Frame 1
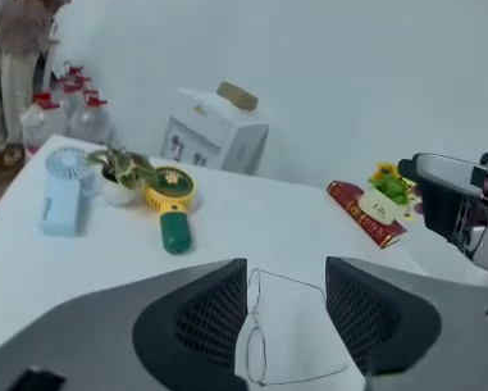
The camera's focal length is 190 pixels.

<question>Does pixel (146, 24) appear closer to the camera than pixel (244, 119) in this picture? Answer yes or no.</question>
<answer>no</answer>
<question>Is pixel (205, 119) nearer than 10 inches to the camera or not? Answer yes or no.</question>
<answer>no</answer>
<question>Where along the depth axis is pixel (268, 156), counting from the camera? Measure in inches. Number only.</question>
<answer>34.6</answer>
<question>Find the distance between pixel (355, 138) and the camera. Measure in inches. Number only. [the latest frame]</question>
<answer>26.4</answer>
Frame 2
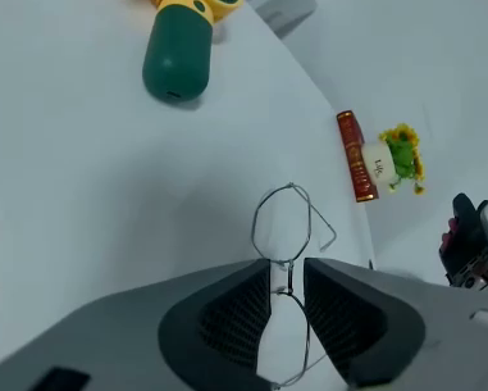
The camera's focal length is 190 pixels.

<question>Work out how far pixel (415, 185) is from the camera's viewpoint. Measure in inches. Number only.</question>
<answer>16.9</answer>
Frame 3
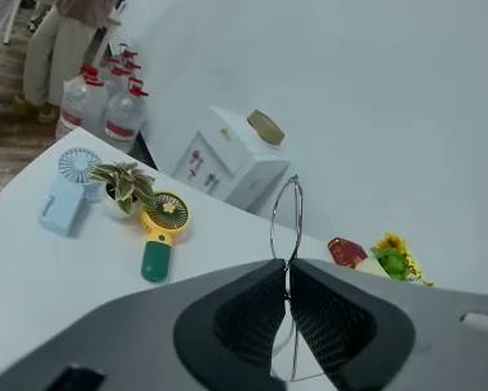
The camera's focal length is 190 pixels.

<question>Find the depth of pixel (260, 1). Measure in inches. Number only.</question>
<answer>32.7</answer>
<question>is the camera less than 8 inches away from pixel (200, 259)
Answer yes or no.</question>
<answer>no</answer>
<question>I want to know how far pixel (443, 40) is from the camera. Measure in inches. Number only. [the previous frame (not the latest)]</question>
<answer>11.2</answer>
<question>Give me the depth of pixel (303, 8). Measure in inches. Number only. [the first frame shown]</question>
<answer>22.5</answer>
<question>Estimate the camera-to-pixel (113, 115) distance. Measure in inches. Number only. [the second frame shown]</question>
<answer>3.6</answer>
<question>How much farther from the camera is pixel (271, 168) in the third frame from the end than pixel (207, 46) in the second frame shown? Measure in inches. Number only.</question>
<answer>31.4</answer>
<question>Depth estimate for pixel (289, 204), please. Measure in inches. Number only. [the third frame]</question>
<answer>34.3</answer>
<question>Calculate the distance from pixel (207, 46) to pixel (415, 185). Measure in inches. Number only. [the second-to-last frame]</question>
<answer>24.6</answer>
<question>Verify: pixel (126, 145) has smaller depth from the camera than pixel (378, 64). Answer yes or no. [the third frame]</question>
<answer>no</answer>
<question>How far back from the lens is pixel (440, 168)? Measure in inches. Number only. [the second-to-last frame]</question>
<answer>21.4</answer>
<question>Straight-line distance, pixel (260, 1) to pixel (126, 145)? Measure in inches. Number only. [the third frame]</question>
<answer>53.8</answer>
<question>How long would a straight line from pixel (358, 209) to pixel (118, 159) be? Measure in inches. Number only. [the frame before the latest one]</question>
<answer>22.1</answer>
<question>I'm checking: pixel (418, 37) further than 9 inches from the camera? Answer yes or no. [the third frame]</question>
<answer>yes</answer>
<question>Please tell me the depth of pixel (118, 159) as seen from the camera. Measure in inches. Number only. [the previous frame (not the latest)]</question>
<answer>3.6</answer>
